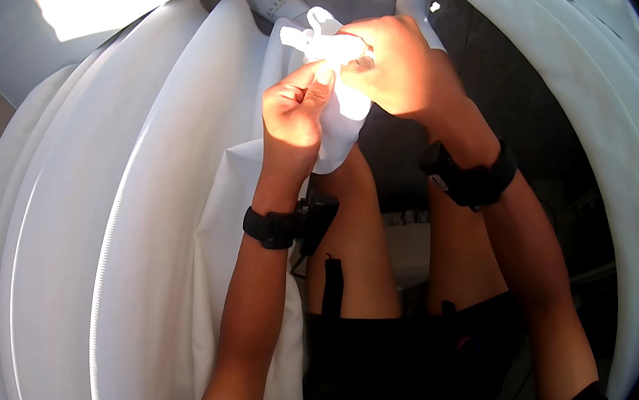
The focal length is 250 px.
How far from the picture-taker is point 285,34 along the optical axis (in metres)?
0.234

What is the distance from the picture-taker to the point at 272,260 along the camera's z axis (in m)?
0.239

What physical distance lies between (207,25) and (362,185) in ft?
1.246

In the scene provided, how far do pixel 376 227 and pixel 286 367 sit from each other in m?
0.248

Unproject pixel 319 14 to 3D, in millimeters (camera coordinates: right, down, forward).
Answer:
(6, -236, 261)

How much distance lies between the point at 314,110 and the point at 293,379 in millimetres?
341

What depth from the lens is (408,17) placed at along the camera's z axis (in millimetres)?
153

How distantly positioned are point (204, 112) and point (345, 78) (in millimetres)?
191

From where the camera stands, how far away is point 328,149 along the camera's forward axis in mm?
267

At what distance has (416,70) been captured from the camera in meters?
0.154

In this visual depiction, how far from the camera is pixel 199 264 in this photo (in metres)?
0.277

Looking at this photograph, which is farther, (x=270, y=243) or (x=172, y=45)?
(x=172, y=45)

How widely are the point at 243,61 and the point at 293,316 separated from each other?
449 millimetres

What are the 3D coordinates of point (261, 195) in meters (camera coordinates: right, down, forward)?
(-0.052, -0.004, 0.226)

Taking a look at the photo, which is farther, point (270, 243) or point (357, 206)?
point (357, 206)

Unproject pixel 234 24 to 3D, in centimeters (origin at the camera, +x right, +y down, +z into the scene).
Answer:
(-15.7, -34.2, 38.6)

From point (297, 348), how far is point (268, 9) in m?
0.704

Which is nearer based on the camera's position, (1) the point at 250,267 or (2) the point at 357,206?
(1) the point at 250,267

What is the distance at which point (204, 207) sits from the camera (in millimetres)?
299

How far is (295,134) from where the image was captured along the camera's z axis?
206 millimetres

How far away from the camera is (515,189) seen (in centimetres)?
16.2
